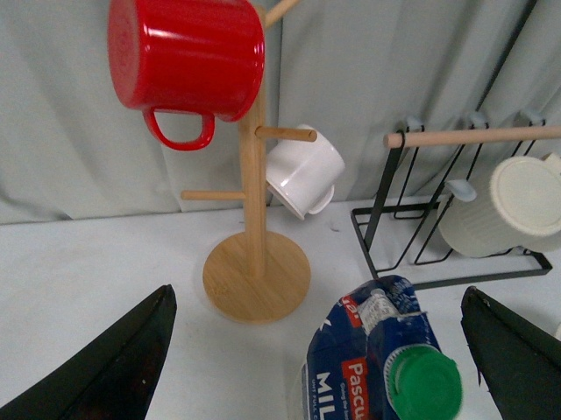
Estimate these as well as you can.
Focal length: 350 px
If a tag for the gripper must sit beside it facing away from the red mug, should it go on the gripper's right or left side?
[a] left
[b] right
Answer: b
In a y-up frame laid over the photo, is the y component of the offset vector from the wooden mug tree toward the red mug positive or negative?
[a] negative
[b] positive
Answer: b
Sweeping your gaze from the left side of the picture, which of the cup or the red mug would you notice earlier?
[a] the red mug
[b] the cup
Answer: a
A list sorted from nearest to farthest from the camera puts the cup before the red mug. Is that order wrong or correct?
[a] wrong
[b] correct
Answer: a
